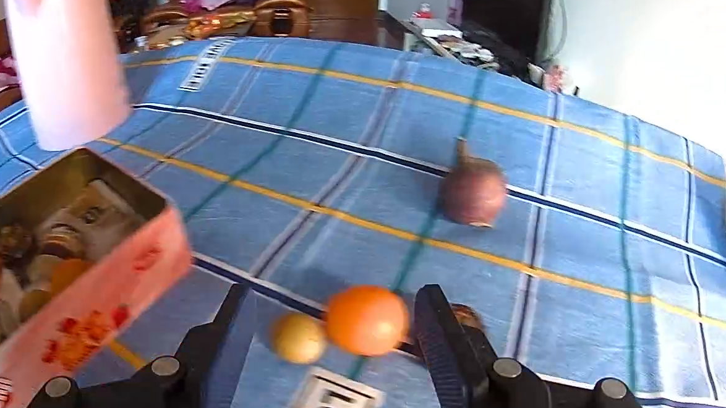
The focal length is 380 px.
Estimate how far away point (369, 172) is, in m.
0.305
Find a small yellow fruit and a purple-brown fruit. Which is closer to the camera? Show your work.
Small yellow fruit: at (299, 338), depth: about 16.9 cm
Purple-brown fruit: at (472, 194), depth: about 23.9 cm
Depths: 16.9 < 23.9
Closer: small yellow fruit
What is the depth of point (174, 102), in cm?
41.4
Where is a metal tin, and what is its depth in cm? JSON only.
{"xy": [125, 264], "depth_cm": 17.9}
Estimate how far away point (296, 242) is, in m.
0.245
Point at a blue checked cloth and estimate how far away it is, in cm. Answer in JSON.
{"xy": [391, 140], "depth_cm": 32.3}
